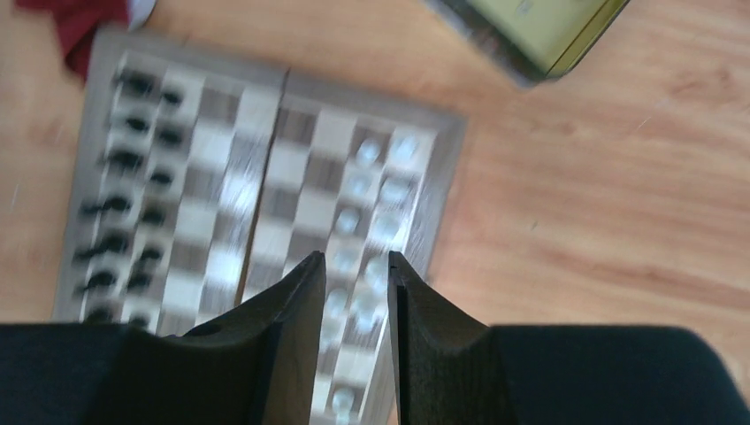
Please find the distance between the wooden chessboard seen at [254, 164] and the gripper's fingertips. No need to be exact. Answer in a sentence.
The wooden chessboard seen at [254, 164] lies roughly 7 in from the fingertips.
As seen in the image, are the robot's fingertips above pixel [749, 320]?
Yes.
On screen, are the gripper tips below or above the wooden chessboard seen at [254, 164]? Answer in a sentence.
In the image, the gripper tips are below the wooden chessboard seen at [254, 164].
